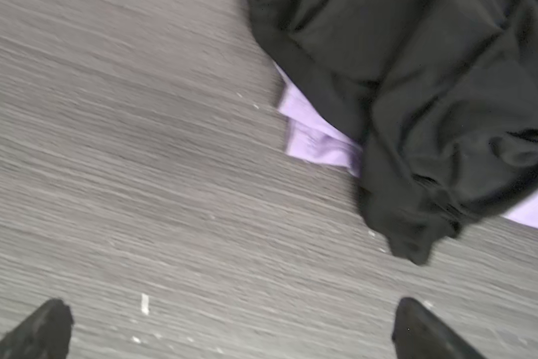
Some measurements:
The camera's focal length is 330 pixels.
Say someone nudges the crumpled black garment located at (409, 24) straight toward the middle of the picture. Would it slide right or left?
left
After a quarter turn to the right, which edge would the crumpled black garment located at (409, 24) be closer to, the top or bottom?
bottom
